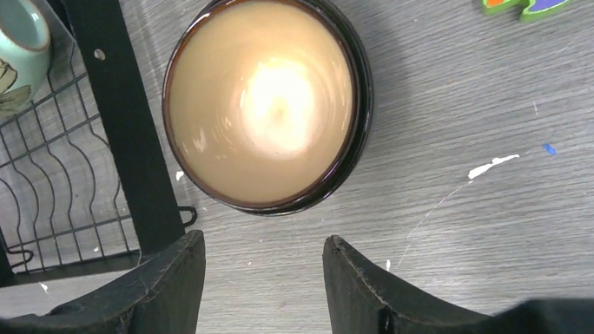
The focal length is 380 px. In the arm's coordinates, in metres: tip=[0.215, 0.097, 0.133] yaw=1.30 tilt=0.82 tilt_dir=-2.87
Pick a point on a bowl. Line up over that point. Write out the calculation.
Bowl: at (268, 99)
Spot straight below the gripper: (352, 191)
Offset right in the picture ≈ -0.049 m
Offset up in the picture ≈ 0.061 m
Picture right, in the arm's axes = (cos(yaw), sin(yaw)) = (cos(1.30), sin(1.30)) = (0.267, 0.964)
Picture up, in the arm's axes = (-sin(yaw), cos(yaw)) = (-0.964, 0.267)
Move = offset right × picture right + offset up × picture up = -0.049 × (0.267, 0.964) + 0.061 × (-0.964, 0.267) = (-0.072, -0.031) m
Goal = tip + move = (0.215, 0.097) + (-0.072, -0.031) = (0.143, 0.066) m
Length of the move = √((-0.072)² + (-0.031)²) = 0.078 m
Lined up to begin with (within 0.02 m)? 0.078 ≥ 0.02, so no
